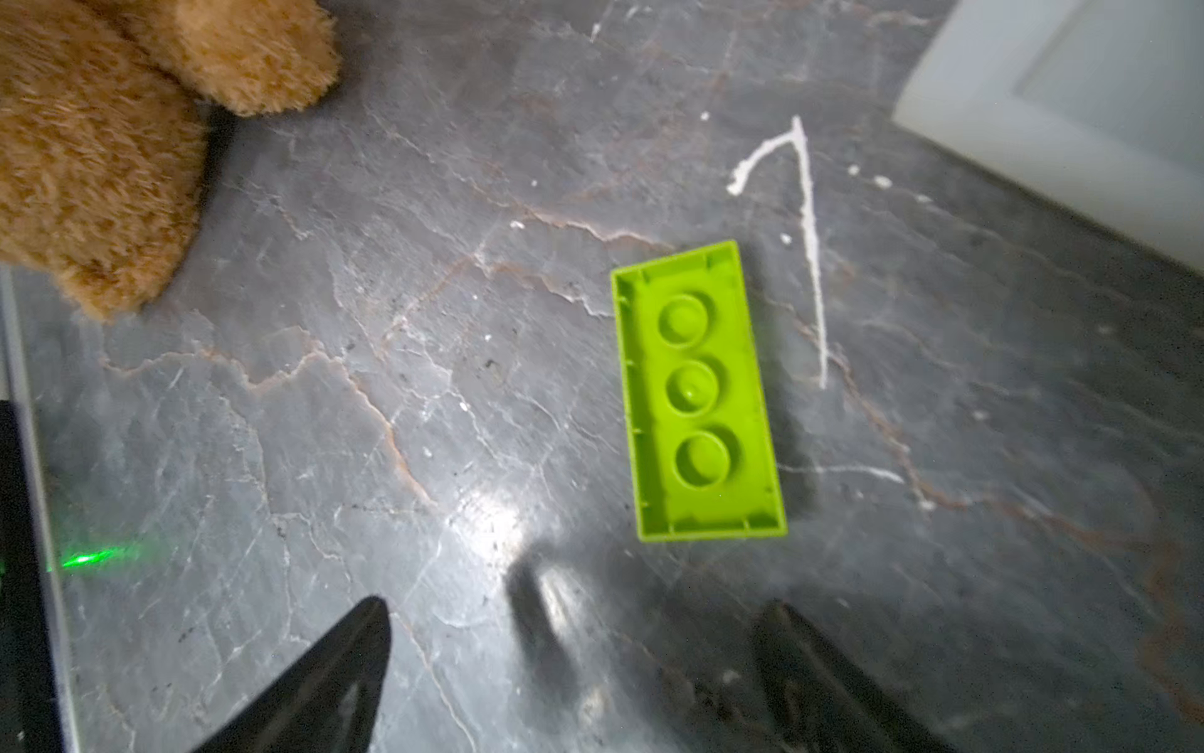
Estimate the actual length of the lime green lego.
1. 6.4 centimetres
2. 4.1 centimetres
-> 1. 6.4 centimetres
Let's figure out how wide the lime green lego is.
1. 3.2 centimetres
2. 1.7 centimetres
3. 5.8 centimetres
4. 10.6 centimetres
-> 1. 3.2 centimetres
